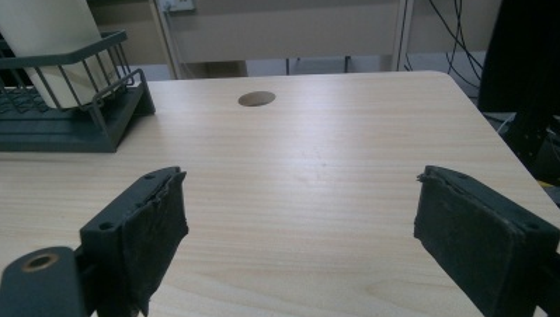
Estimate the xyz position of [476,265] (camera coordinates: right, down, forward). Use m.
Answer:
(0.048, 0.026, 0.075)

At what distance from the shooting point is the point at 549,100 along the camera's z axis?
3.669ft

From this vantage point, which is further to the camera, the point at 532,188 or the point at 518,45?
the point at 518,45

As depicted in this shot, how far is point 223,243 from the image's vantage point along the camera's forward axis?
207mm

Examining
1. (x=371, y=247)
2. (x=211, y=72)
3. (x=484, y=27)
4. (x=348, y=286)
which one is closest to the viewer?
(x=348, y=286)

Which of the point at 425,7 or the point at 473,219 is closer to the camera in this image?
the point at 473,219

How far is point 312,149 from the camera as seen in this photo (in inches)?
11.61

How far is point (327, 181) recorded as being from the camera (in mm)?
252

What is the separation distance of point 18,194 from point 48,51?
135 mm

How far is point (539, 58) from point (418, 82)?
1059 millimetres

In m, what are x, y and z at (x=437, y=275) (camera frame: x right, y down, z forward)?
(0.090, 0.067, 0.175)

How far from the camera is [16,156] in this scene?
0.332m

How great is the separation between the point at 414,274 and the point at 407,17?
1.481m

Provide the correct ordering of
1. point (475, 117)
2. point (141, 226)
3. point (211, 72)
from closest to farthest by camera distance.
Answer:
point (141, 226) → point (475, 117) → point (211, 72)

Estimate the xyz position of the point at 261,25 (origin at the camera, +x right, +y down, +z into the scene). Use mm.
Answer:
(-91, -652, 1500)

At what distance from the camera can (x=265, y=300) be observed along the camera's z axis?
0.170 meters

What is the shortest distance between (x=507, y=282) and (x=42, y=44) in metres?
0.363

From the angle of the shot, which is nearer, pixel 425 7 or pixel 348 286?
pixel 348 286

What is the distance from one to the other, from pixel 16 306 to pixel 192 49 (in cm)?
176.8

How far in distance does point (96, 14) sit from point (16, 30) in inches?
65.28

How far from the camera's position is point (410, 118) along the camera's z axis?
1.081 feet

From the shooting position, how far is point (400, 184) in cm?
24.3

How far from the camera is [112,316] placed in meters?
0.068
